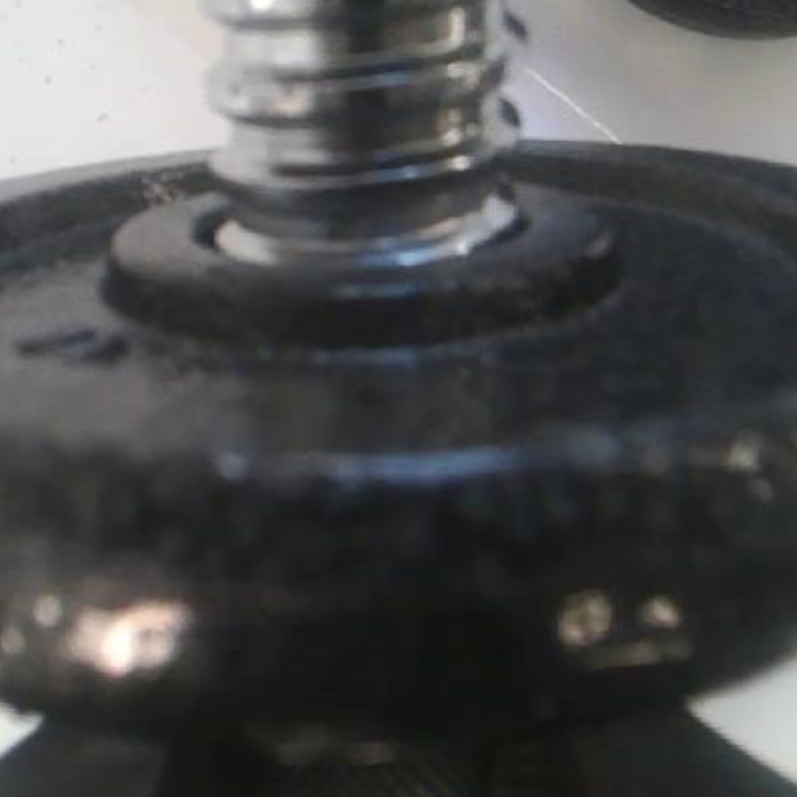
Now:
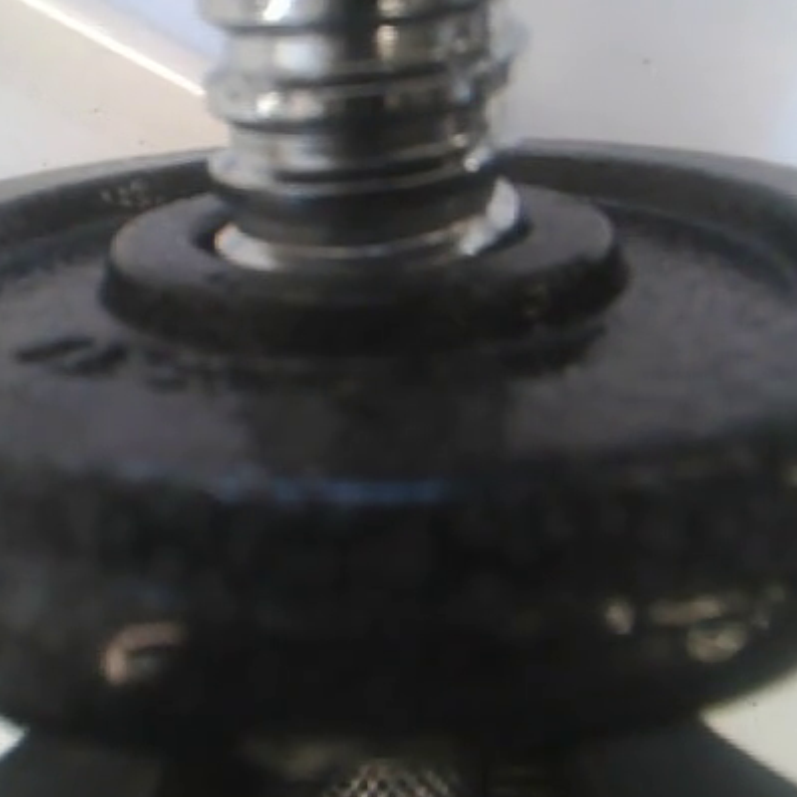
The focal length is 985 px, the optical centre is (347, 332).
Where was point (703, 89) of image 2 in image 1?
out of view
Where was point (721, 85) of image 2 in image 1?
out of view
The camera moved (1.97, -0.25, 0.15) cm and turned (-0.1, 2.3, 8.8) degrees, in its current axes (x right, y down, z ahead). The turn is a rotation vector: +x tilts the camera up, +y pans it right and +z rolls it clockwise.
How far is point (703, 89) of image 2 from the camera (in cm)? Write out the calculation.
In image 1: out of view, so can't triangulate
Depth by eye ≈ 19.3 cm
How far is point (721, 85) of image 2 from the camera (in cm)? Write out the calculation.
In image 1: out of view, so can't triangulate
Depth by eye ≈ 19.4 cm
